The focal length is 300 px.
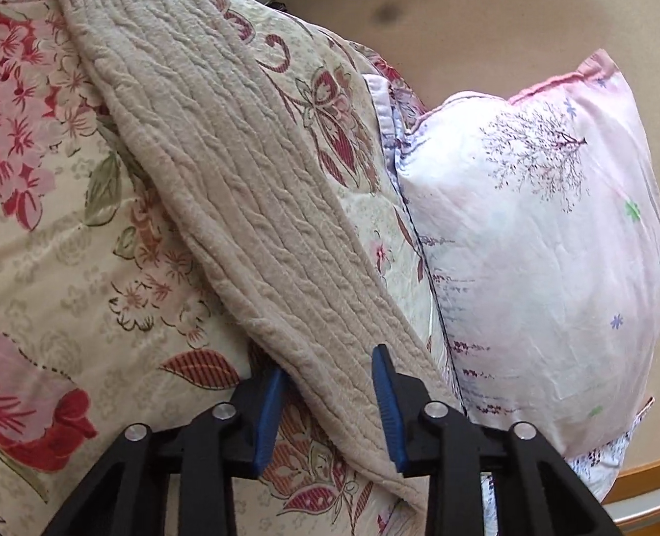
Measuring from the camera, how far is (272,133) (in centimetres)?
13.7

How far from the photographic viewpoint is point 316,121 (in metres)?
0.179

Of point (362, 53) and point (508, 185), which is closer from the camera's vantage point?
point (508, 185)

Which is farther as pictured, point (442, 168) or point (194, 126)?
point (442, 168)

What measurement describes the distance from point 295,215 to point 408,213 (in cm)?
16.4

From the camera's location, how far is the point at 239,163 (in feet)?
0.377

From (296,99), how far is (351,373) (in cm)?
16.3

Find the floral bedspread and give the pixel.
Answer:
(39, 265)

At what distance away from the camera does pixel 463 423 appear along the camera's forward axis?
69 mm

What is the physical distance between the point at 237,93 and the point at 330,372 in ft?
0.452

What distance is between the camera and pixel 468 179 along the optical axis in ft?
0.782

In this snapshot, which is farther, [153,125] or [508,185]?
[508,185]

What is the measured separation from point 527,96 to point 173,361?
379 mm

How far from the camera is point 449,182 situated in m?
0.246

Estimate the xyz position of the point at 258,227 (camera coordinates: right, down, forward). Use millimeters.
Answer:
(-29, -17, 120)

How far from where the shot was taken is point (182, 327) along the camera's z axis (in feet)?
0.288

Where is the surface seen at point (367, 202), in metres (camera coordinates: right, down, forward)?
(0.027, -0.048, 0.217)

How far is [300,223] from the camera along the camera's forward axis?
14.7 centimetres
